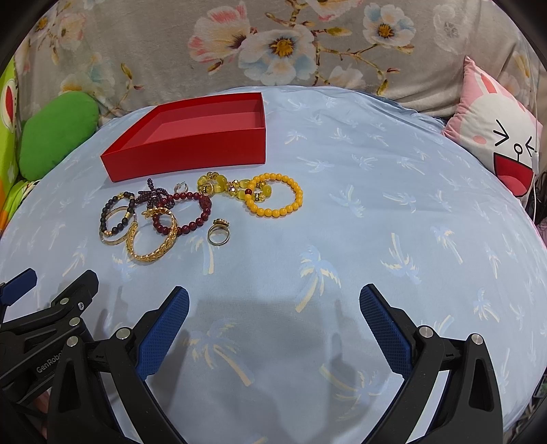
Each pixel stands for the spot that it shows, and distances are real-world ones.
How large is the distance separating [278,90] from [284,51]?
14.8 centimetres

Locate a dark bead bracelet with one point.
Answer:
(105,213)

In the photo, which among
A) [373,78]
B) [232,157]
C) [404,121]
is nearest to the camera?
[232,157]

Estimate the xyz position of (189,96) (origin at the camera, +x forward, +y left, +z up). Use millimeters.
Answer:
(530, 268, 417)

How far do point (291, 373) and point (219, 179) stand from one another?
0.200 meters

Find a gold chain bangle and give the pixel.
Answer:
(150,254)

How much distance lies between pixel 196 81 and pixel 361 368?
72.0 centimetres

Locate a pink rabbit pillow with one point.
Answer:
(496, 137)

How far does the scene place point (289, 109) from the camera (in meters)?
0.417

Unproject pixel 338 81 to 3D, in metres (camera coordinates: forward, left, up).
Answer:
(0.515, -0.196, 0.457)

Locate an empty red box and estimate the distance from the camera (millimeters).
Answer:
[191, 155], 239 millimeters

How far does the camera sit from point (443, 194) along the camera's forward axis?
0.805ft

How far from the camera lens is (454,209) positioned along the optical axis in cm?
22.4

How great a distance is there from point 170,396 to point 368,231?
21.8 centimetres

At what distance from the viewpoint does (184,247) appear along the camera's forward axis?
18.0 cm

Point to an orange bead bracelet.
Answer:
(274, 195)

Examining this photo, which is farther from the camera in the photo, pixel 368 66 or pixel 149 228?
pixel 368 66

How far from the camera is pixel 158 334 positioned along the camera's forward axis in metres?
0.073

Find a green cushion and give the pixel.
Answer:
(58, 135)

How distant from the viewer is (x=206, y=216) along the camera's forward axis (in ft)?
0.654

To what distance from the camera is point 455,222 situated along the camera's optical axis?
8.13 inches

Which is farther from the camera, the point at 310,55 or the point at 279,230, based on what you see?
the point at 310,55

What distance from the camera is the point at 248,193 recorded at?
0.698 ft
